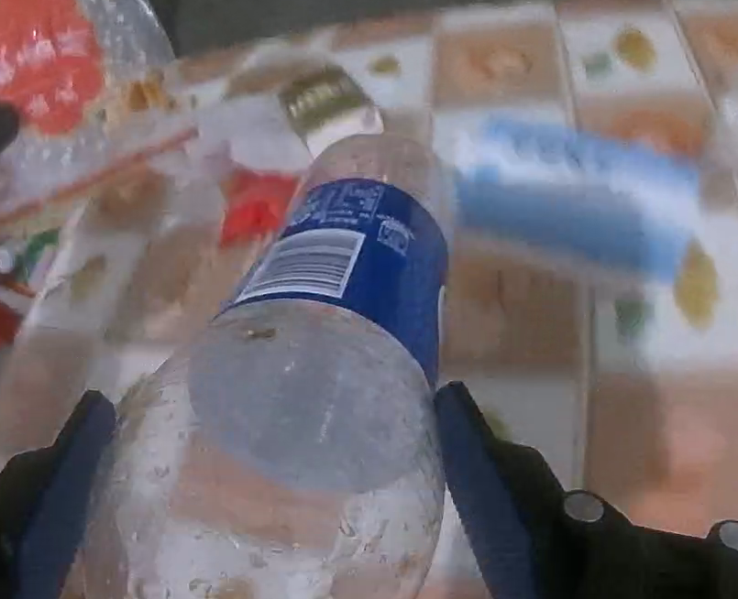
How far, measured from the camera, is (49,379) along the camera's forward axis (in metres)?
0.270

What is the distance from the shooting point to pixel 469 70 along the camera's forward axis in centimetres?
31.2

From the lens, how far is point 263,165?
1.059 ft

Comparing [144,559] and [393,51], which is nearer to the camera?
[144,559]

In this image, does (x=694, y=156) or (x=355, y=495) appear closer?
(x=355, y=495)

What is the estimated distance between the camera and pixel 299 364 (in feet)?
0.314

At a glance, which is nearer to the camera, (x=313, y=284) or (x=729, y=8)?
(x=313, y=284)

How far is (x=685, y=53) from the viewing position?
25.9cm

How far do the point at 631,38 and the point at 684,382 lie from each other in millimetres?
213

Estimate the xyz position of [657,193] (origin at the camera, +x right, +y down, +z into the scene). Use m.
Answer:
(0.128, -0.043, 0.221)

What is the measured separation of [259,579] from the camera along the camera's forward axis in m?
0.072

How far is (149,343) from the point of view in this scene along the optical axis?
0.874 ft

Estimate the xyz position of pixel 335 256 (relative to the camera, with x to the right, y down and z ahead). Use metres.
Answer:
(-0.007, -0.009, 0.124)

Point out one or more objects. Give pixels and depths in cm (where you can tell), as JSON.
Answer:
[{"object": "red wrapper", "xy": [250, 205], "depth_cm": 30.4}, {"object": "blue pack", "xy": [576, 196], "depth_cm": 23.6}, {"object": "clear plastic bottle", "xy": [337, 242]}]

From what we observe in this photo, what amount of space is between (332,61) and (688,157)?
9.74 inches

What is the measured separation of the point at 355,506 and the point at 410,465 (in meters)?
0.014

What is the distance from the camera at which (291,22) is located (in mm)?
1515

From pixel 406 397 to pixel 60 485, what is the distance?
0.061 meters
